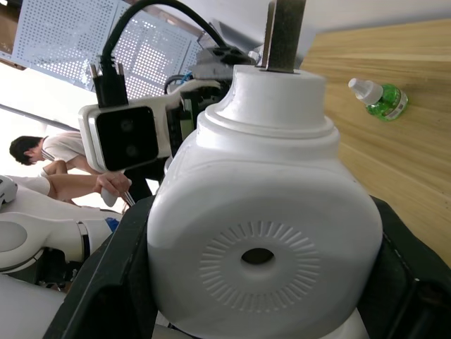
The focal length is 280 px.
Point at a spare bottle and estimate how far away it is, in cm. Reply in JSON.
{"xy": [376, 97], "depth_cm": 35.2}
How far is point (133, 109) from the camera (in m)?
0.18
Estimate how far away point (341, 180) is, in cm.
6.1
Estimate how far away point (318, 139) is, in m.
0.06
